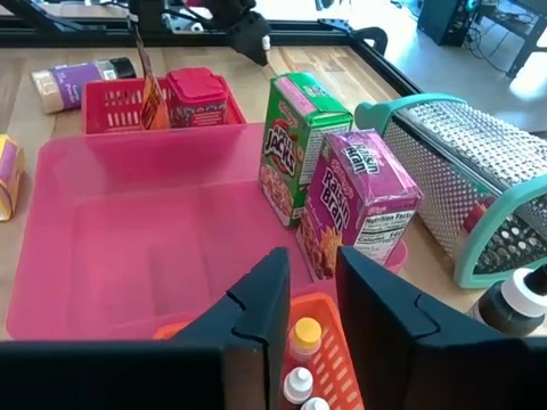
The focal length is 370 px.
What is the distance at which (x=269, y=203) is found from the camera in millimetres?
379

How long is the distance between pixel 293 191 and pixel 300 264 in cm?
6.5

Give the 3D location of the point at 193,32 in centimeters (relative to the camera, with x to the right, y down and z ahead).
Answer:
(-13.2, -28.5, 61.1)

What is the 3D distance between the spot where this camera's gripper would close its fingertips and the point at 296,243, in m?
0.24

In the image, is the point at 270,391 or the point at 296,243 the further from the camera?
the point at 296,243

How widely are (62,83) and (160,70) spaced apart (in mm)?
159

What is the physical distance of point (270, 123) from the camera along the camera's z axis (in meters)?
0.34

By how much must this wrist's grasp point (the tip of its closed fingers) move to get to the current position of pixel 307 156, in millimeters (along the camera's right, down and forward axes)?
(12, -56, 181)

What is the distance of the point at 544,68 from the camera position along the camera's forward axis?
298.5 centimetres

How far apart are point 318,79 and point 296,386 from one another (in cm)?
49.0

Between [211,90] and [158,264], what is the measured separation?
17.2 centimetres

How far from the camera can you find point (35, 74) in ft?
1.38

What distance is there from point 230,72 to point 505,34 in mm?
3419

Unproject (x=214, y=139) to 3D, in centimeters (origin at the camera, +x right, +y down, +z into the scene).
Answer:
(-5.6, -6.3, 35.6)

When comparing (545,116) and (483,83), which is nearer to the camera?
(545,116)

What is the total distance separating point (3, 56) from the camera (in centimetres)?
52.6

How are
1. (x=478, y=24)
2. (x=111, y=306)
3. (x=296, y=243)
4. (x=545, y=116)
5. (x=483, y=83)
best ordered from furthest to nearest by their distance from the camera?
(x=478, y=24) > (x=483, y=83) > (x=545, y=116) > (x=296, y=243) > (x=111, y=306)

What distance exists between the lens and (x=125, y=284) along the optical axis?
0.980 ft

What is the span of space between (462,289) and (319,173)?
0.575 ft

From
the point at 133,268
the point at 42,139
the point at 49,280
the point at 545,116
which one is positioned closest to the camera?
the point at 49,280

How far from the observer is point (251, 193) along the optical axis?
38.7 cm

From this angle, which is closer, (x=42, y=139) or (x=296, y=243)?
(x=296, y=243)

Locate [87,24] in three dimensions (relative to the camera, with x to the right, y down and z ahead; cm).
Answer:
(-29.7, -28.8, 59.3)

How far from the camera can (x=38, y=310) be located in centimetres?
23.1

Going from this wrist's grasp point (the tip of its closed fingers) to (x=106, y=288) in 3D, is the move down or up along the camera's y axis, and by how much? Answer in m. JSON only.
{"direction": "down", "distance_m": 0.048}

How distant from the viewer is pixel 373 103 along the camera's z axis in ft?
1.83

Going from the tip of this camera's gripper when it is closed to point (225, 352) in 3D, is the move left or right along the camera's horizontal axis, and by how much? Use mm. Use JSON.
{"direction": "left", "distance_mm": 19}
